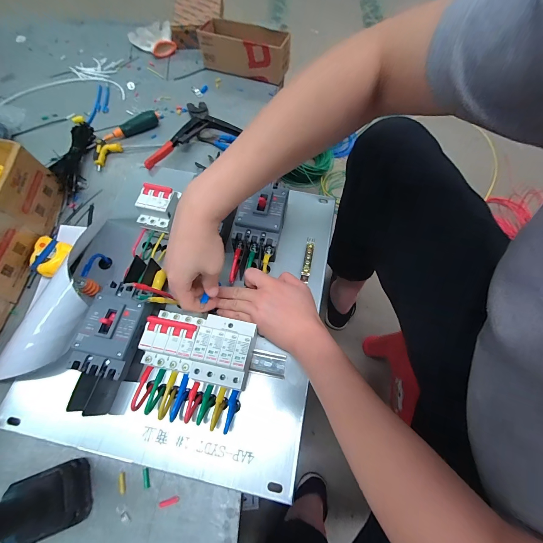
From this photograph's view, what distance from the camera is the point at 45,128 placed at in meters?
0.709

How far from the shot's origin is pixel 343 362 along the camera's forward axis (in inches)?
13.10

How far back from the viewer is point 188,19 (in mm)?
822

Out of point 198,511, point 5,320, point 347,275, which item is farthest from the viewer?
point 347,275

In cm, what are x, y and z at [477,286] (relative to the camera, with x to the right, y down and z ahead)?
(37.1, 2.9, 48.6)

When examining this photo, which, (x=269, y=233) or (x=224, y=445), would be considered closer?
(x=224, y=445)

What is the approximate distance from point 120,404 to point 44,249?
0.318 m

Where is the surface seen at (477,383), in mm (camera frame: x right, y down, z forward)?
(279, 152, 357)

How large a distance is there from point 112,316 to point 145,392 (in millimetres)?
119

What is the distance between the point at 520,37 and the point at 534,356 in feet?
0.873

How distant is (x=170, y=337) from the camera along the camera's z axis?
0.360 m

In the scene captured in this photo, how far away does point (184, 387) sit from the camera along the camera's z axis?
0.390 m

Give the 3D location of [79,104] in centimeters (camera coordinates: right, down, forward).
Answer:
(-50.3, -43.6, 73.9)

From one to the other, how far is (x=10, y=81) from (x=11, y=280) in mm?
710

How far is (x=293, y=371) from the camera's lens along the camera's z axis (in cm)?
40.1

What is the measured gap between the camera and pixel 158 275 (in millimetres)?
446

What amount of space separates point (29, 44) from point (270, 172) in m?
1.105

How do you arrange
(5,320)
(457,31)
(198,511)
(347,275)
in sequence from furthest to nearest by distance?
(347,275) > (5,320) > (198,511) > (457,31)

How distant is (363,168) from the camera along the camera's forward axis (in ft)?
1.814

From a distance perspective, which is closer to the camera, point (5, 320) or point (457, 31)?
point (457, 31)

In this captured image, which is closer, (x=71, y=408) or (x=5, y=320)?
(x=71, y=408)

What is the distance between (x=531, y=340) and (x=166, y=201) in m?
0.504

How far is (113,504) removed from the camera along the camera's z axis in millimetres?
343
